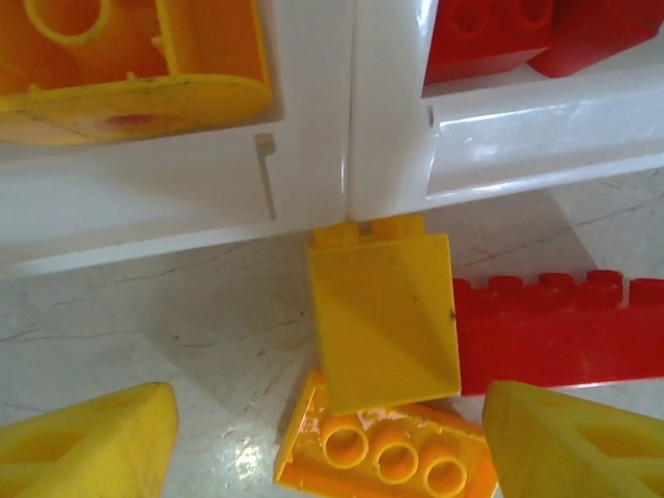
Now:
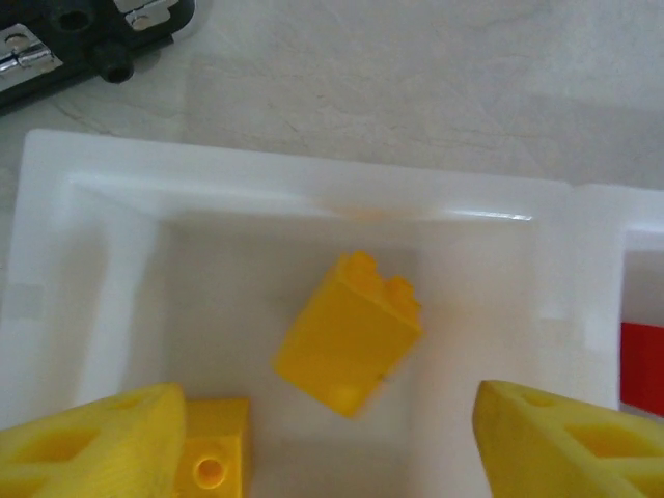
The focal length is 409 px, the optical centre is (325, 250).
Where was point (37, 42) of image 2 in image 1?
out of view
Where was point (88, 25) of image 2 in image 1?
out of view
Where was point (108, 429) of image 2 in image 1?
on the gripper
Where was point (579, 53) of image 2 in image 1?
out of view
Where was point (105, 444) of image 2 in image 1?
on the gripper
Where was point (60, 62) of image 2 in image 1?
out of view
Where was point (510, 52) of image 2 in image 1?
out of view
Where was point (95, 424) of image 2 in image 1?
on the gripper
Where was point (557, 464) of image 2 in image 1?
on the gripper
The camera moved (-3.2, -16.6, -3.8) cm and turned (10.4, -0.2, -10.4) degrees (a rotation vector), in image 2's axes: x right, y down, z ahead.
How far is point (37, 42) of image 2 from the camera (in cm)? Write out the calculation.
Match in image 1: out of view, so can't triangulate
Estimated depth ~ 12.0 cm
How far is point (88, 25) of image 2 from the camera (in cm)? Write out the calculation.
Match in image 1: out of view, so can't triangulate
Estimated depth ~ 11.8 cm
